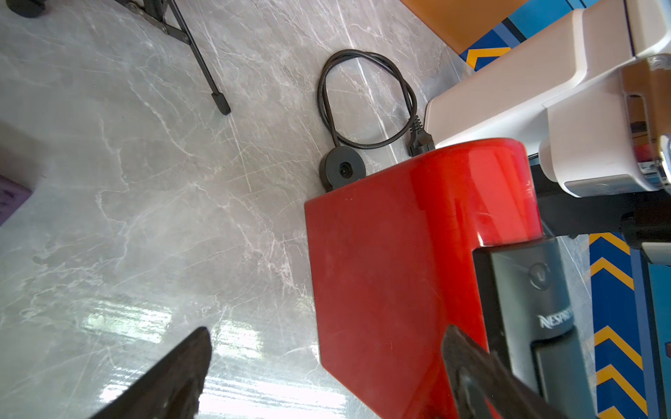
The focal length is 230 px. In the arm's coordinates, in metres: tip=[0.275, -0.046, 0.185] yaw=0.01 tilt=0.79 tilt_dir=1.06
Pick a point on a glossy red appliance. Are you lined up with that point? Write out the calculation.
Glossy red appliance: pixel (397, 230)
Spot straight below the gripper: (255, 288)
Error right in the picture ~ 0.069 m
Error up in the picture ~ 0.046 m
Picture right, in the arm's axes = (cos(yaw), sin(yaw)) = (cos(0.01), sin(0.01)) = (1.000, 0.010)
Picture up, in the arm's axes = (-sin(yaw), cos(yaw)) = (-0.010, 1.000)
Move = error right * picture right + error up * picture up = 0.069 * (1.000, 0.010) + 0.046 * (-0.010, 1.000) = (0.069, 0.047) m
Target = tip + move = (0.275, -0.046) + (0.069, 0.047) = (0.344, 0.001) m
Distance to move = sqrt(0.069**2 + 0.047**2) = 0.083 m
Lined up (within 0.02 m)? 0.083 >= 0.02, so no
